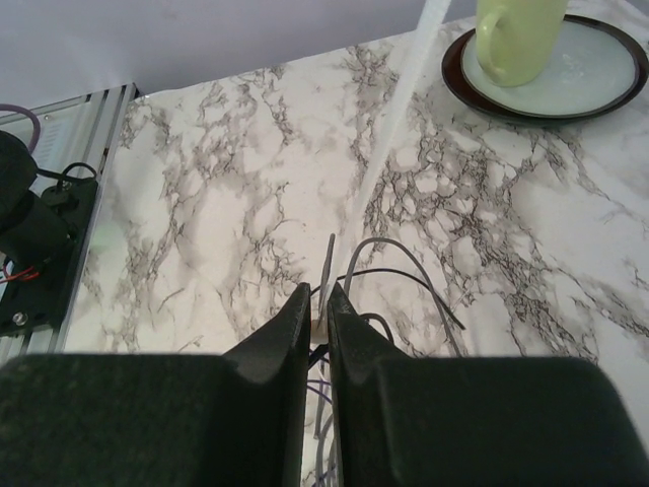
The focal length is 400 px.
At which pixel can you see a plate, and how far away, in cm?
(598, 71), 41.2 cm

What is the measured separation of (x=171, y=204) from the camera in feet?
1.462

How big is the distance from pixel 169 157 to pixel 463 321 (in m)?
0.393

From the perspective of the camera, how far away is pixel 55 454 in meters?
0.029

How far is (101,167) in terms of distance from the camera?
1.665ft

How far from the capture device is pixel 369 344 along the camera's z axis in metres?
0.088

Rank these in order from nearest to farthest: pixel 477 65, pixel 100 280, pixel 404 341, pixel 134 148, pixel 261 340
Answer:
pixel 261 340, pixel 404 341, pixel 100 280, pixel 477 65, pixel 134 148

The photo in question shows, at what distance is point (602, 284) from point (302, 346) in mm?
310

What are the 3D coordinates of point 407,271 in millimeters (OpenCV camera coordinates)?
(70, 22, 346)

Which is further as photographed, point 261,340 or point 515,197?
point 515,197

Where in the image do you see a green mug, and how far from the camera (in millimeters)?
(517, 35), 370 millimeters

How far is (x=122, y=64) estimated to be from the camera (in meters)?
0.597

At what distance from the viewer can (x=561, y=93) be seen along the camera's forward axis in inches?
16.09

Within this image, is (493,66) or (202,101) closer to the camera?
(493,66)

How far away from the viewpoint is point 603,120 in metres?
0.407

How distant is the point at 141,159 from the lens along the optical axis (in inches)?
19.80

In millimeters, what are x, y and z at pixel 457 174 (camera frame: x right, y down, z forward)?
(132, -72, 398)

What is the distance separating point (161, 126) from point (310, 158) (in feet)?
0.769
